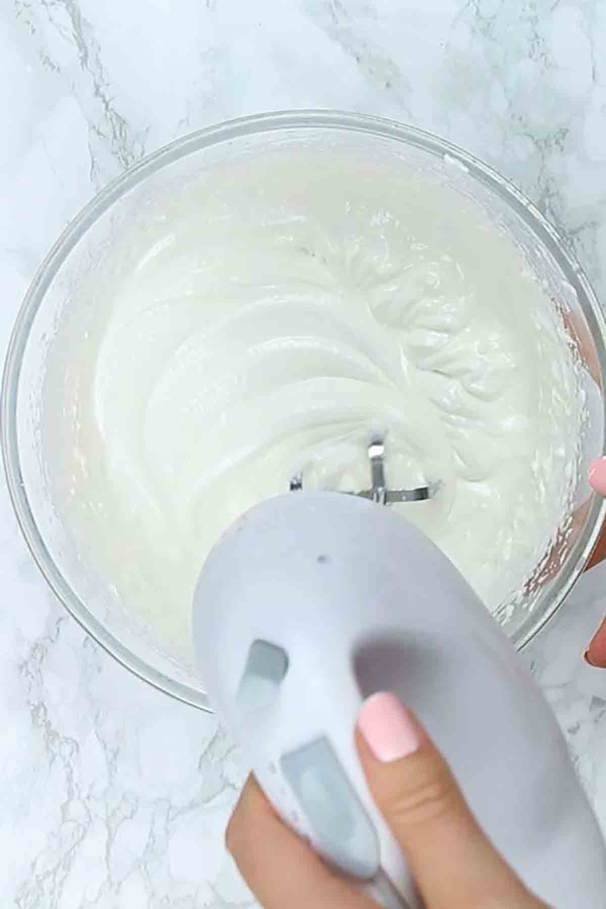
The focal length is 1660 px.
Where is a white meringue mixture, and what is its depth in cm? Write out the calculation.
Location: (307, 375)
Edge pixels: (45, 397), (569, 354)
Size in pixels = sqrt((569 - 45)^2 + (397 - 354)^2) = 526 px
True size ≈ 19.5 cm
Distance from the camera = focal length * true size / size in pixels = 1660 * 19.5 / 526 = 61.5 cm
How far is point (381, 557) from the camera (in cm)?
46.2
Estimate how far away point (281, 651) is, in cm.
45.1
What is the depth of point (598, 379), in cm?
58.7
